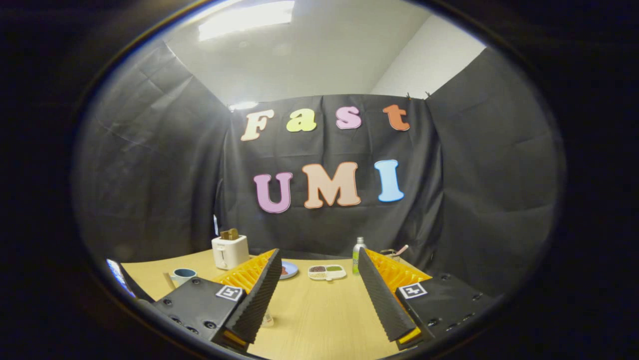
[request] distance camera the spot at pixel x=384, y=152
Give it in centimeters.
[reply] approximately 104 centimeters
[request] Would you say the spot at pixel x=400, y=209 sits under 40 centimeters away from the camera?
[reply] no
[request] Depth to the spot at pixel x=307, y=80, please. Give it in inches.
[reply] approximately 49 inches
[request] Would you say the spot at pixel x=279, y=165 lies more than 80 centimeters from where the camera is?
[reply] yes
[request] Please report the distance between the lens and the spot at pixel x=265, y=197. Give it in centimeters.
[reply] approximately 113 centimeters
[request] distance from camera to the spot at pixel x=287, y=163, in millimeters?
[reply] approximately 1159 millimeters
